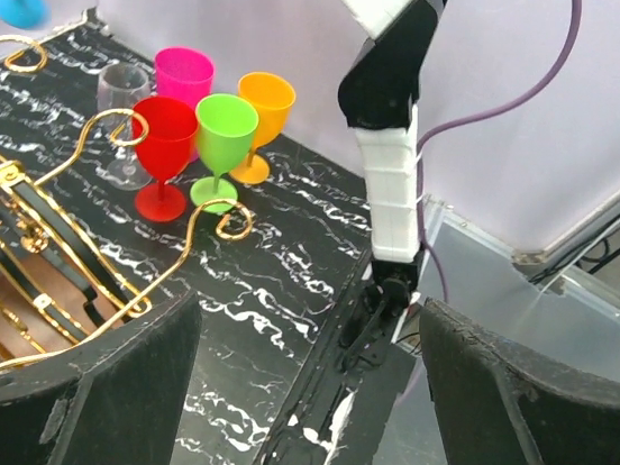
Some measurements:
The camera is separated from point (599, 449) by 5.3 cm.
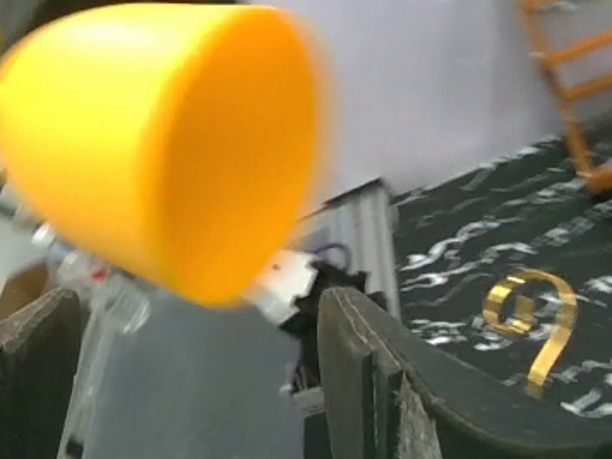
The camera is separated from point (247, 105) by 18.4 cm.
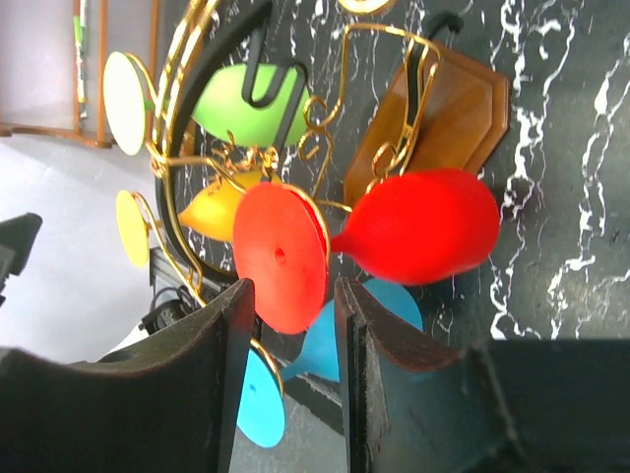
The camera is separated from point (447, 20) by 33.7 cm.
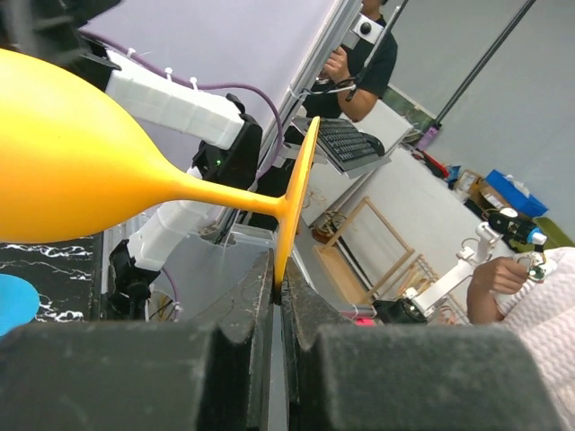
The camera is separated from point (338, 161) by 78.7 cm.
